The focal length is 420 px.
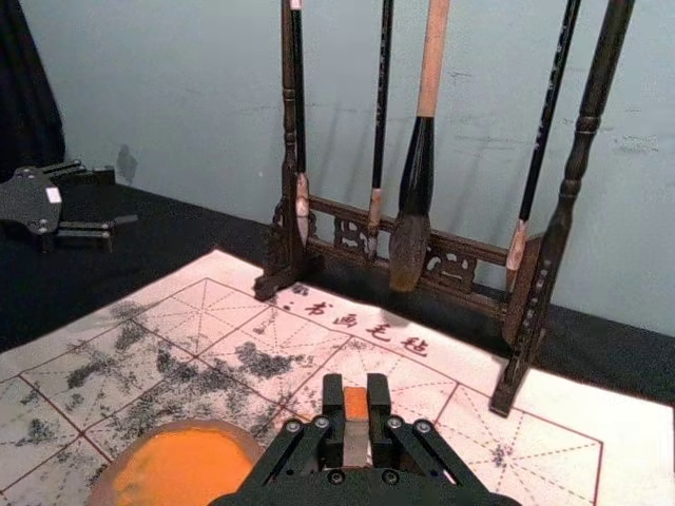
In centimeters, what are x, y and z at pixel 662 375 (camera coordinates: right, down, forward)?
(26.8, 10.0, 33.7)

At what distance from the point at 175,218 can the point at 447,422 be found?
19.97 inches

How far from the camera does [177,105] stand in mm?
642

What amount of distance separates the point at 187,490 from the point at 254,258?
31.5 centimetres

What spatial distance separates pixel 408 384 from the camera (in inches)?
12.98

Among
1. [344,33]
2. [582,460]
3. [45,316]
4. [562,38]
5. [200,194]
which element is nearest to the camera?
[562,38]

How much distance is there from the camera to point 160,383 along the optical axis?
332 millimetres

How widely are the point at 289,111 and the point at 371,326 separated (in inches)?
8.57

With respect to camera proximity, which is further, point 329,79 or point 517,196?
point 329,79

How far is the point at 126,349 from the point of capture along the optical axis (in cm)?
36.9

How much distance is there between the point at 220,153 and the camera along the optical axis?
0.629 metres

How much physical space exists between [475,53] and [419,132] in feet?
0.527

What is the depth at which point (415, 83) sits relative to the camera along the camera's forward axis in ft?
1.430

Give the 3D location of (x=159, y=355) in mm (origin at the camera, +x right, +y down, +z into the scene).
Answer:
(-153, 90, 361)

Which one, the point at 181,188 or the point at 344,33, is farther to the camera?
the point at 181,188

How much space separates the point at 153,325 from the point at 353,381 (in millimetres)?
205

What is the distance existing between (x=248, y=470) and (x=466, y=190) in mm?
342

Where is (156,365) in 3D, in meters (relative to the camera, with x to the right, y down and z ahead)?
(-0.151, 0.095, 0.351)

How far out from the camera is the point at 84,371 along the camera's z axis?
345 millimetres

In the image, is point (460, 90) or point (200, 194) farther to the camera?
point (200, 194)

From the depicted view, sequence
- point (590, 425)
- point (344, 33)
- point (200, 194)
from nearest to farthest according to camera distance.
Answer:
1. point (590, 425)
2. point (344, 33)
3. point (200, 194)

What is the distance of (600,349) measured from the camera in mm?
368

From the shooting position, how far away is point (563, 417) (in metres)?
0.299
